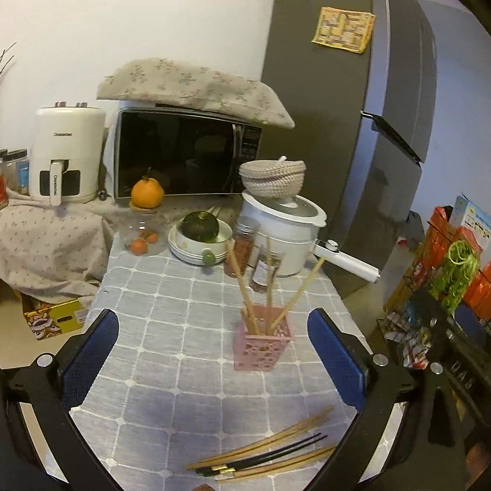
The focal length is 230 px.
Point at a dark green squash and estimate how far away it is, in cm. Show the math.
Position in the image: (201, 227)
Endpoints: (181, 221), (219, 230)
Apparent size = sqrt((219 - 181)**2 + (230 - 221)**2) = 39 px
Physical size ~ 10.2 cm
Distance from the camera = focal length * physical size / apparent size = 230 * 10.2 / 39 = 60.2 cm
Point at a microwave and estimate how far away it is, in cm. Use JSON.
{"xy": [182, 151], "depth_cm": 61.6}
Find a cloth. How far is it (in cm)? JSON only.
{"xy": [158, 340], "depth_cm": 39.0}
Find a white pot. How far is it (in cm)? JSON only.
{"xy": [284, 234], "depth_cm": 53.6}
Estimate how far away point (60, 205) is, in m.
0.555
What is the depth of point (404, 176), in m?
0.752
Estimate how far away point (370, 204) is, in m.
0.665
